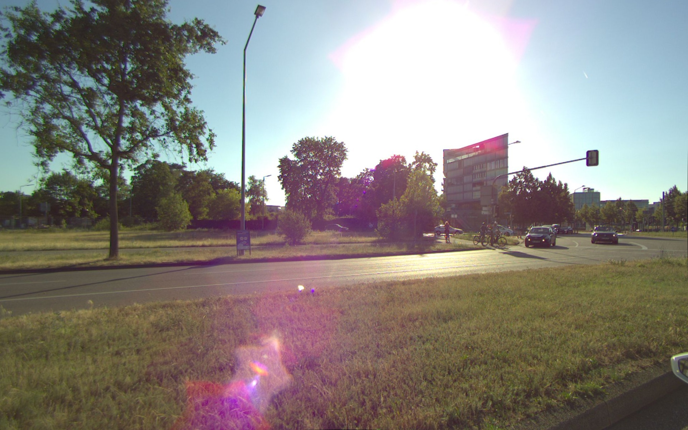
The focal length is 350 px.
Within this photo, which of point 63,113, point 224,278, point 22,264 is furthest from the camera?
point 63,113

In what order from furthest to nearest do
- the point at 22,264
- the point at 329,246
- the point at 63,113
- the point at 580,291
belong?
the point at 329,246 → the point at 63,113 → the point at 22,264 → the point at 580,291

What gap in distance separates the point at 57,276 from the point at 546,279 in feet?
41.0

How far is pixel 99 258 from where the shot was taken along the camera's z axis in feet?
43.4

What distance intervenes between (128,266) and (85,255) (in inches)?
152

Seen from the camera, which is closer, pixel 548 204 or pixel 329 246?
pixel 329 246

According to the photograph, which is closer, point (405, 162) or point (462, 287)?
point (462, 287)

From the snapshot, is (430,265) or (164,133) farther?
(164,133)

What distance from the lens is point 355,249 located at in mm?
18283

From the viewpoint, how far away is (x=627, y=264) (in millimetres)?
10058

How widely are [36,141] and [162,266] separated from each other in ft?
22.7

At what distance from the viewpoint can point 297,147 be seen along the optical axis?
243ft

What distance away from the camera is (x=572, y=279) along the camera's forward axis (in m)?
7.65

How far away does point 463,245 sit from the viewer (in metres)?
23.1

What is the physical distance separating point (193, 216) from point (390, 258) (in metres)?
72.0

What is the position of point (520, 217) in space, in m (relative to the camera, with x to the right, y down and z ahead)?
(35.36, 0.03, 71.95)

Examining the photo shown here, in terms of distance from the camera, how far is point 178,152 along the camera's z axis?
16.2 meters

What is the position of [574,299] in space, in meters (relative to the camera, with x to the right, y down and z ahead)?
(3.67, 1.27, 5.70)

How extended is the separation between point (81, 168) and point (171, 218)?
120 ft

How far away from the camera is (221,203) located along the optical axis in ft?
242

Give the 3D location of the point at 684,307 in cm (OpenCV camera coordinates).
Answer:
(496, 127, 517)

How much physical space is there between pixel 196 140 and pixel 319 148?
58578 millimetres

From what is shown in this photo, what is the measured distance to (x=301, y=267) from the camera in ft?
39.8
